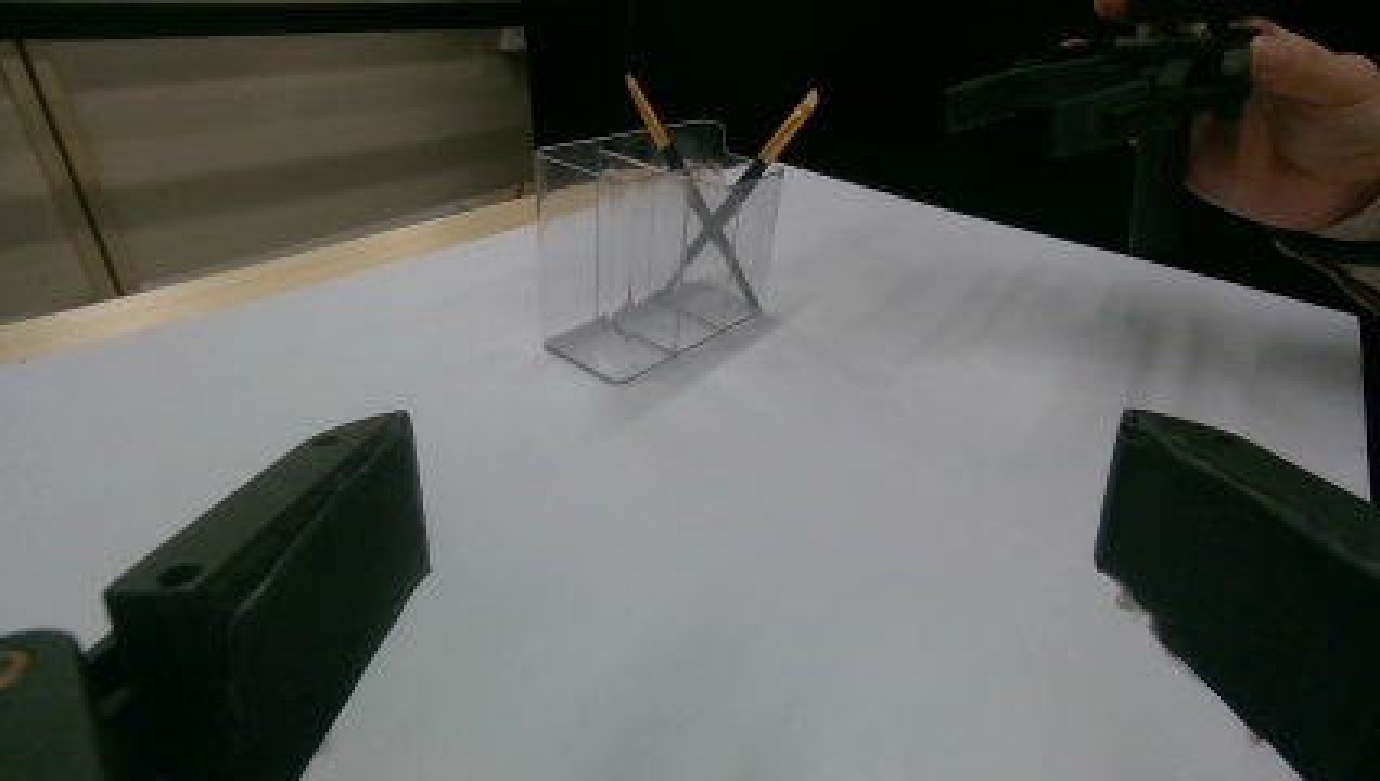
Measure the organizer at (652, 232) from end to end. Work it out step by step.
Actual size ≈ 11.3 cm
Edges: (657, 152), (667, 360)
Size in pixels = √((667 − 657)² + (360 − 152)²) = 208 px
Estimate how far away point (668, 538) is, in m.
0.259
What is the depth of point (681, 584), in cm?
24.2
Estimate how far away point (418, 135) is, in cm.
165.5
